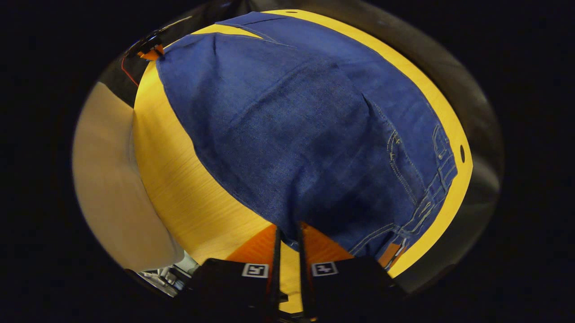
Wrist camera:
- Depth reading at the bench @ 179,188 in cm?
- 13.9 centimeters
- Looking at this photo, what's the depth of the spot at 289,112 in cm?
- 13.9 centimeters
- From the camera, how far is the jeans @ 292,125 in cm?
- 14.0 centimeters
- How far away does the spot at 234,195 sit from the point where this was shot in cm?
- 14.0 centimeters
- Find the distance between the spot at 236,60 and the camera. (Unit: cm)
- 13.6 centimeters
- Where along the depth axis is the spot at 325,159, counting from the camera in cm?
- 14.2 centimeters
